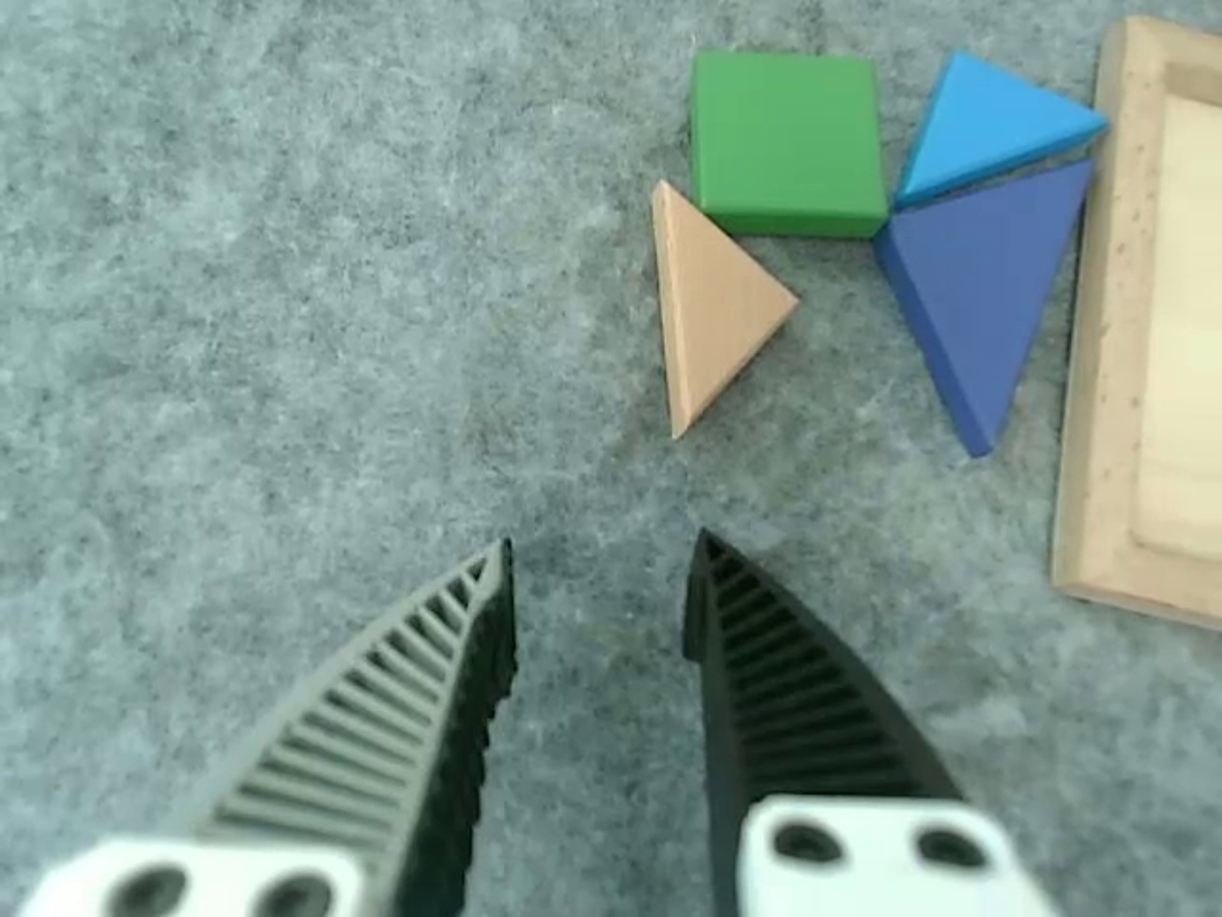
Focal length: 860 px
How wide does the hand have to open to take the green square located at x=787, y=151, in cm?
3.5 centimeters, roughly.

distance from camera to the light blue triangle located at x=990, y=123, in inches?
Depth: 6.6 inches.

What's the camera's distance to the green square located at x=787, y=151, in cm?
16.1 centimeters, roughly.

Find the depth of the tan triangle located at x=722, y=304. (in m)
The camera is 0.153 meters from the tan triangle located at x=722, y=304.

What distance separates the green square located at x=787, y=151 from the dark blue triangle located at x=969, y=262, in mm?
It's about 40 millimeters.

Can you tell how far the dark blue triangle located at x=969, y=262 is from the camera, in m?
It's about 0.162 meters away.

